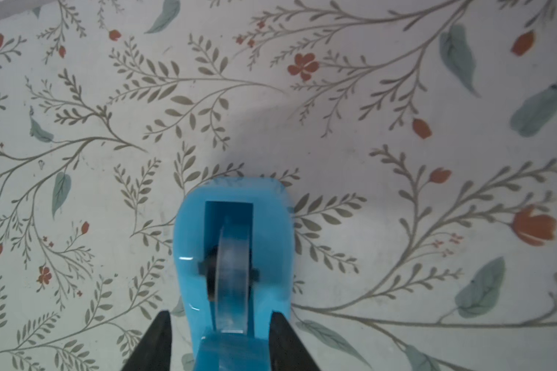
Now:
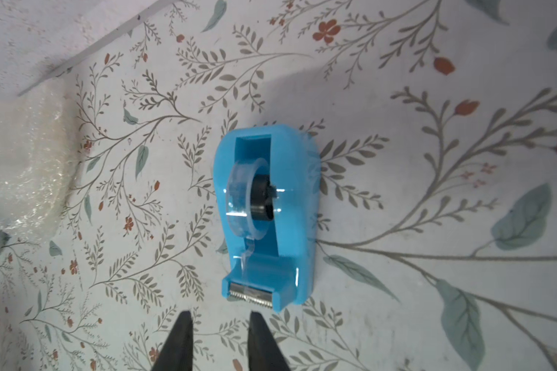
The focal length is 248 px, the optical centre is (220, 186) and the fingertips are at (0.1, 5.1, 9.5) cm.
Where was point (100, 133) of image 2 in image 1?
out of view
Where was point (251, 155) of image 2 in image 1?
[222, 217]
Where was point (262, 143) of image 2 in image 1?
[238, 206]
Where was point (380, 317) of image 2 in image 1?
out of view
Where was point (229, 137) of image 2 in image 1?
[196, 195]
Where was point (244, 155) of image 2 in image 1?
[213, 217]
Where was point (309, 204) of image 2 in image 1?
[290, 277]
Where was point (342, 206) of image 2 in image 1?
[317, 267]
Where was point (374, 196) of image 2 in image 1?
[350, 259]
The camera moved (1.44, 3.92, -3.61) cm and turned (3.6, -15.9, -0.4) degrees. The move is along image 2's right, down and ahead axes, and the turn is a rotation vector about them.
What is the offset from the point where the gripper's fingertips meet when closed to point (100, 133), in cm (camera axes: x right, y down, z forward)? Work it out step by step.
Match in image 1: out of view, so can't triangulate
Estimated depth ≈ 27.5 cm
Right of the camera ≈ -13.3 cm
Down from the camera ≈ -5.5 cm
From the fingertips = (right, down, depth) − fingertips = (-13.3, -5.5, 27.5) − (0.1, 5.1, 9.5) = (-13.4, -10.6, 18.0) cm
Between the fingers? no
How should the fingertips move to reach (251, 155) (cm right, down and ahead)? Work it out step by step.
Match in image 1: (222, 217)
Lens distortion: small
With the camera's turn undone = (222, 217) rotated by (-3.6, 15.9, 0.4) degrees = (293, 235)
Parallax in y = 235 − 155 = 80 px
Pixels from centre = 235 − 186 = 49 px
Depth = (focal length × move down − pixels from centre × move ahead) ÷ parallax = (248 × 3.92 − 49 × (-3.61)) ÷ 80 = (972.16 − (-176.89)) ÷ 80 = 1149.05 ÷ 80 = 14.4 cm
Right of the camera = (x − centre x) × depth ÷ focal length = (251 − 220) × 14.4 ÷ 248 = 1.8 cm
Down from the camera = (y − centre y) × depth ÷ focal length = (155 − 186) × 14.4 ÷ 248 = -1.8 cm
From the fingertips = (right, down, depth) − fingertips = (1.8, -1.8, 14.4) − (0.1, 5.1, 9.5) = (1.7, -6.9, 4.9) cm
Between the fingers? no
